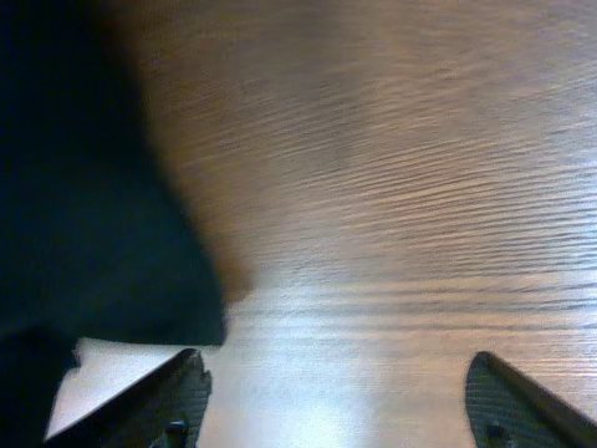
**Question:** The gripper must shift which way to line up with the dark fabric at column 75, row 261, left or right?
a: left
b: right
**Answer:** a

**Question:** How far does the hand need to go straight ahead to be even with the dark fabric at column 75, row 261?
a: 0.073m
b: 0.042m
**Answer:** a

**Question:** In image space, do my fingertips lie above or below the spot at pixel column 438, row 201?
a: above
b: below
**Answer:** b

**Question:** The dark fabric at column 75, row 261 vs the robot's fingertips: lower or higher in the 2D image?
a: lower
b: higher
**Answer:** b

